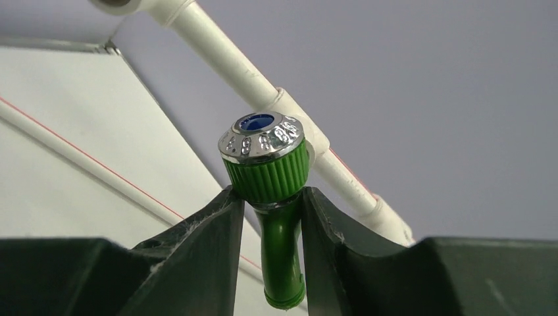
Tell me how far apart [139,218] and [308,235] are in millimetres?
473

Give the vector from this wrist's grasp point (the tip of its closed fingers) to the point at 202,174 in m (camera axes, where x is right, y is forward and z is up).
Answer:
(-0.184, 0.564, -0.027)

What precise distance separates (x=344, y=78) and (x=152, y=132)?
449mm

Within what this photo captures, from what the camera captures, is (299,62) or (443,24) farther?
(299,62)

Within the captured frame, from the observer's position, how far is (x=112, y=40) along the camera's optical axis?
0.74 metres

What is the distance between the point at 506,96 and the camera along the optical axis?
52.4 centimetres

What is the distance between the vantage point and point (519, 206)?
578 mm

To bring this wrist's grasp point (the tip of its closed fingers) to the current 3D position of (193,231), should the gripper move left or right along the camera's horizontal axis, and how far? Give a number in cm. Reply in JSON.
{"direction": "left", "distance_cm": 2.3}

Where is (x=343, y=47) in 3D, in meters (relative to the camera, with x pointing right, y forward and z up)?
(0.138, 0.581, 0.224)

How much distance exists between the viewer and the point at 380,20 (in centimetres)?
54.6

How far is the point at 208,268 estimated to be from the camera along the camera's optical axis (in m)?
0.07

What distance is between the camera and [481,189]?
589mm

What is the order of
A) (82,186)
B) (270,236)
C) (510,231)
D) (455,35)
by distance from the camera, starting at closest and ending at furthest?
(270,236)
(82,186)
(455,35)
(510,231)

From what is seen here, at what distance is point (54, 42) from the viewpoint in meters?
0.61

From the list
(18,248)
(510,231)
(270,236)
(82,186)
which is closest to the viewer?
(18,248)

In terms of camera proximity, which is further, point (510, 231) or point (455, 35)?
point (510, 231)

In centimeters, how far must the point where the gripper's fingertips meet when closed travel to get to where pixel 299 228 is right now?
2.4

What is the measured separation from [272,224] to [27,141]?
489 millimetres

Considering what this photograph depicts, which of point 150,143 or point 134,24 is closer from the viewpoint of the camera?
point 150,143

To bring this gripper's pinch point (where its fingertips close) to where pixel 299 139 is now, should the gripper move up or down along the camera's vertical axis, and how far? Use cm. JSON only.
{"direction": "up", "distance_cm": 2.5}

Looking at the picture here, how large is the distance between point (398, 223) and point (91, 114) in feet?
1.89

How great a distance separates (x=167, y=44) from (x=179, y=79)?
0.288 feet

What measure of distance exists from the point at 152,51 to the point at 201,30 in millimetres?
613

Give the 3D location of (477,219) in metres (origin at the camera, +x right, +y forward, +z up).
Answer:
(0.434, 0.607, -0.136)

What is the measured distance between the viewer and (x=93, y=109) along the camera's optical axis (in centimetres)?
56.4

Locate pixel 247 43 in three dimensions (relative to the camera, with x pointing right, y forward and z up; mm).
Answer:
(-67, 638, 254)

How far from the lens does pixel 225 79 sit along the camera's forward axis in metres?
0.21
